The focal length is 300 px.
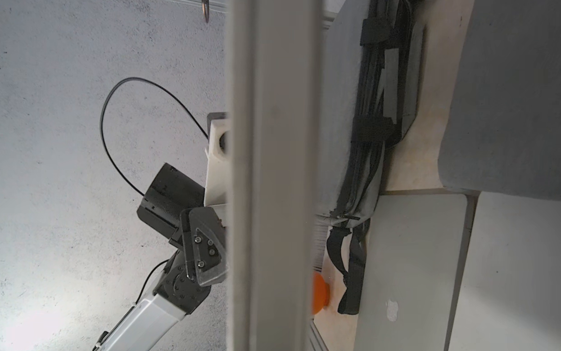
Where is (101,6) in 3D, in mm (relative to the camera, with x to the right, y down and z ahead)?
(-430, -373, 747)

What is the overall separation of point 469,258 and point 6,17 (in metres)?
1.003

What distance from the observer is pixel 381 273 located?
1.423ft

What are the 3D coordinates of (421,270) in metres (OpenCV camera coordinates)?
(0.163, 0.104, 0.349)

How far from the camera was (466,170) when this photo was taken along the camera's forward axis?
26.5cm

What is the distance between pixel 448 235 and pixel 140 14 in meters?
0.799

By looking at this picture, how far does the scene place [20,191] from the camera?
0.699 metres

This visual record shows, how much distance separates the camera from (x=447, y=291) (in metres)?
0.303

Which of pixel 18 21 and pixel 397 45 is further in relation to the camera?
pixel 18 21

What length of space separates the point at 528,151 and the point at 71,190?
844 mm

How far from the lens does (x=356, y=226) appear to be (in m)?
0.524

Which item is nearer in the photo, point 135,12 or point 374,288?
point 374,288

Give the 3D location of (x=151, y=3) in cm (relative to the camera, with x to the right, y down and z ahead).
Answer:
(-31.6, -38.4, 76.6)

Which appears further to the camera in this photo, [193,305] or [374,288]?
[374,288]

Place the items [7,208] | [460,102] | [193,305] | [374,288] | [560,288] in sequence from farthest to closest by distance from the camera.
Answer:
[7,208]
[374,288]
[193,305]
[460,102]
[560,288]

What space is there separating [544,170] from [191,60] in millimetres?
745

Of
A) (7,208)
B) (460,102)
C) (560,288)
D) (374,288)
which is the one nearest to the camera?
(560,288)

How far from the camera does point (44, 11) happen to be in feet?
2.381

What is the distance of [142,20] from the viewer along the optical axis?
0.762 m

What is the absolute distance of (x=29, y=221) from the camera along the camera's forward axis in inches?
27.51

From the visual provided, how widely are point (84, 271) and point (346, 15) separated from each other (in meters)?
0.776

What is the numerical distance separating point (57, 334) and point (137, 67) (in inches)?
25.33

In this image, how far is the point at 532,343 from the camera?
21.7 cm
